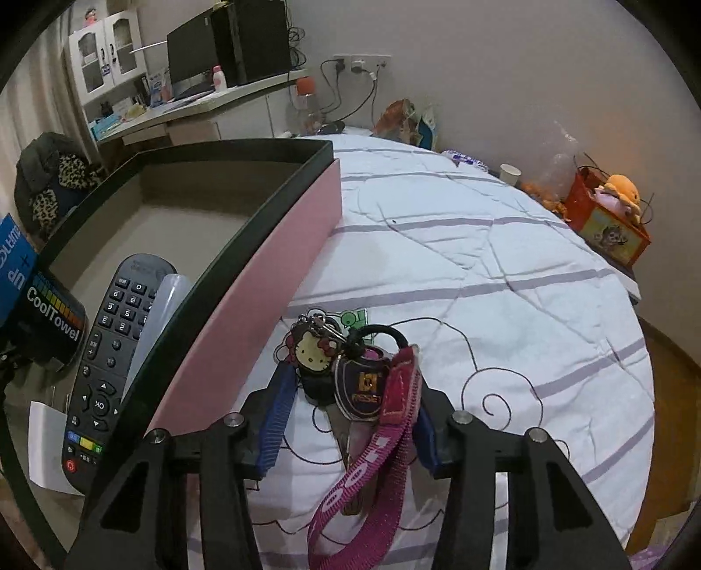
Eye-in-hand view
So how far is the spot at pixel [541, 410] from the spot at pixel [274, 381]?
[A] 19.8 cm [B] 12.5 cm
[B]

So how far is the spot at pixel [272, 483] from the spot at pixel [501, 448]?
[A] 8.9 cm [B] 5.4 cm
[A]

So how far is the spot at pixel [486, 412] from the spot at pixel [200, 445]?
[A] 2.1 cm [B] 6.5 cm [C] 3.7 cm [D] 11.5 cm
[D]

